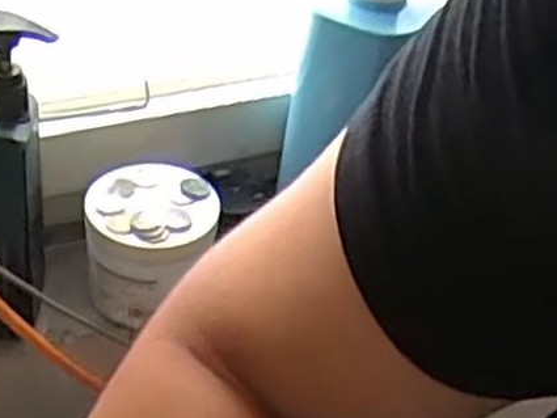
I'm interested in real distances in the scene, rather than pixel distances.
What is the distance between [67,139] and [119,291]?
0.348 ft

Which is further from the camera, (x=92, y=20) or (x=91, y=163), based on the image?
(x=91, y=163)

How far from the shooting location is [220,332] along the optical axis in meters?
0.297

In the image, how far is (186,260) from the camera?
0.567m

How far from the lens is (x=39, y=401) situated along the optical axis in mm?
571

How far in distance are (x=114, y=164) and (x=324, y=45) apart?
159mm

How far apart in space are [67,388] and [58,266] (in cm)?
10.6

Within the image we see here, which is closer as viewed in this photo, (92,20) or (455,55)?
(455,55)

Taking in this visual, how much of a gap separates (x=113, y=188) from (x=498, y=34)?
385 millimetres

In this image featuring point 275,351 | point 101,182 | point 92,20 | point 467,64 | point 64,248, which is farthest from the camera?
point 64,248

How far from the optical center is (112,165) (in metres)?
0.622

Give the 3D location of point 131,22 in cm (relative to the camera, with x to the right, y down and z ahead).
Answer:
(-8.8, -11.1, 55.4)

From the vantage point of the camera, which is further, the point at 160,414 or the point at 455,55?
the point at 160,414

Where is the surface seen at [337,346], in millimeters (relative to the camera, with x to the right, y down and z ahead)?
(17, 41, 279)

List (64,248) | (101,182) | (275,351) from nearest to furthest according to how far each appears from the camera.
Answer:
(275,351)
(101,182)
(64,248)

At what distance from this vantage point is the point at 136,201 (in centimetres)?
58.0

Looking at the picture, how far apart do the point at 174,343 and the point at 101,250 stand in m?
0.265

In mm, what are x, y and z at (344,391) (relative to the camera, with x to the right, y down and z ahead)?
(19, 55, 285)

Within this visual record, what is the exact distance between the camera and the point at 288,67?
0.679 m

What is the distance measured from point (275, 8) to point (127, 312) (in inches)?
8.63

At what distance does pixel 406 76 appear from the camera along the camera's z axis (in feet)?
0.900

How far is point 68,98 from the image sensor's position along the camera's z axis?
606mm

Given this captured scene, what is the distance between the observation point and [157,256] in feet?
1.836
